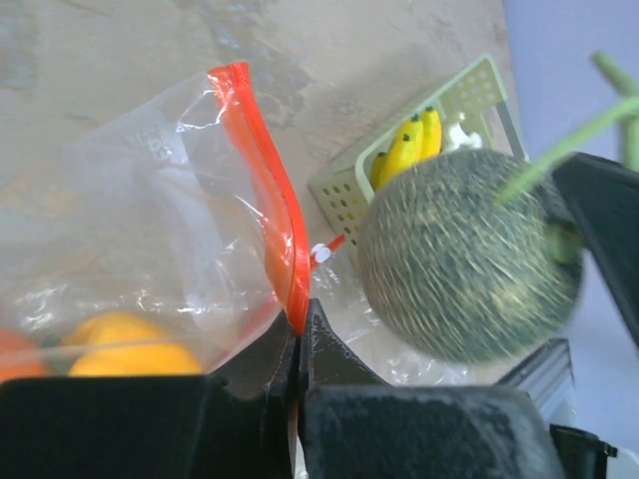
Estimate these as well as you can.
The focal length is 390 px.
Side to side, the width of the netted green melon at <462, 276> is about ninety millimetres.
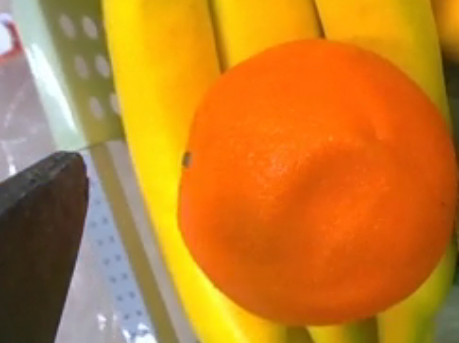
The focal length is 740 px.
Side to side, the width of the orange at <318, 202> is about seventy-one millimetres.
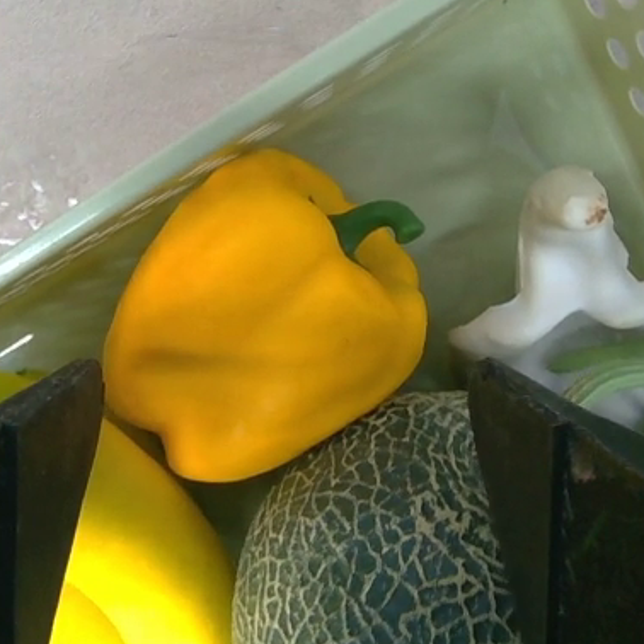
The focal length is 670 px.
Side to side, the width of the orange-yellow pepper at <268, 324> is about eighty-one millimetres.
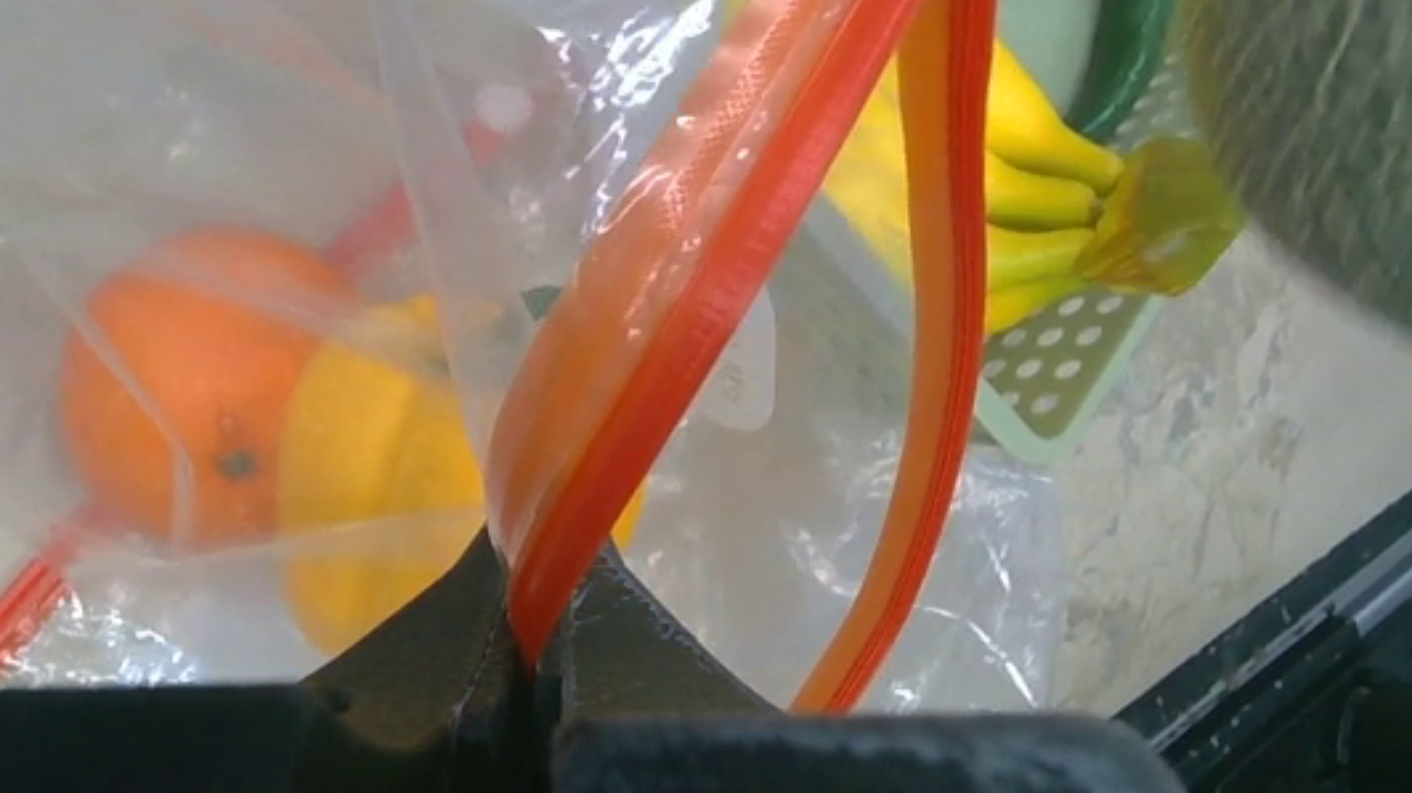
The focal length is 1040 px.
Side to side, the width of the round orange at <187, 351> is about sixty-one millimetres.
